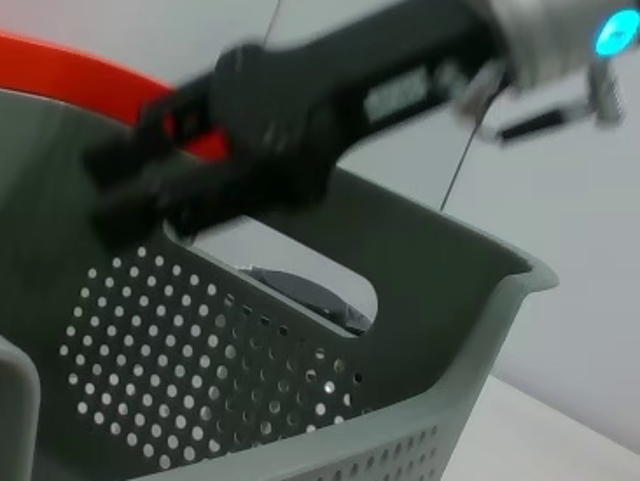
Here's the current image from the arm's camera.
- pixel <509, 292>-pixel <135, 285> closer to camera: Pixel <509, 292>
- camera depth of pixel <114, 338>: 48.2 centimeters
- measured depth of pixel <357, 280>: 92.3 centimeters
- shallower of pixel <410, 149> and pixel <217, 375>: Pixel <217, 375>
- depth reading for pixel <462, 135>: 95.7 centimeters
